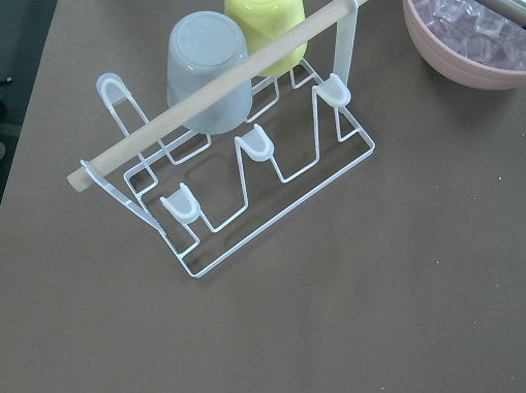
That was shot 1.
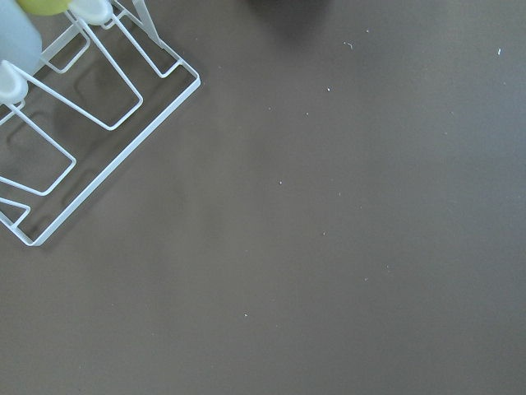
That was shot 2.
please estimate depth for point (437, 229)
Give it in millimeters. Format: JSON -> {"result_mm": 383}
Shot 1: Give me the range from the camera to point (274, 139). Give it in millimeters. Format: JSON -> {"result_mm": 506}
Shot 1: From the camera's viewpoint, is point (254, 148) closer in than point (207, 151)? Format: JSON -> {"result": true}
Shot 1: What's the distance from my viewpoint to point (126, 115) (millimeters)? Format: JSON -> {"result_mm": 522}
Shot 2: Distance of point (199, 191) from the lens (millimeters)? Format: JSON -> {"result_mm": 374}
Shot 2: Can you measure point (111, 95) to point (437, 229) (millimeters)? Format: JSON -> {"result_mm": 351}
